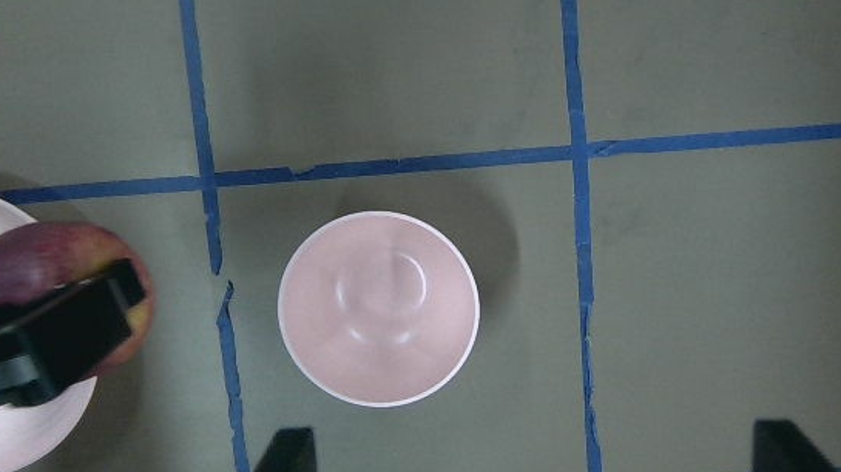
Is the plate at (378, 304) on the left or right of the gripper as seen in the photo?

Left.

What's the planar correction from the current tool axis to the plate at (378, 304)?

7.9 centimeters left / 5.5 centimeters down.

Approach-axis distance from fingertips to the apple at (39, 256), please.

Approximately 15.3 centimeters.

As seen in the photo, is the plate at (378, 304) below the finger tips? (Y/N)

N.

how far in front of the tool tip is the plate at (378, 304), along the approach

Approximately 30.8 centimeters.

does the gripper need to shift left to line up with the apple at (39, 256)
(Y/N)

Y.

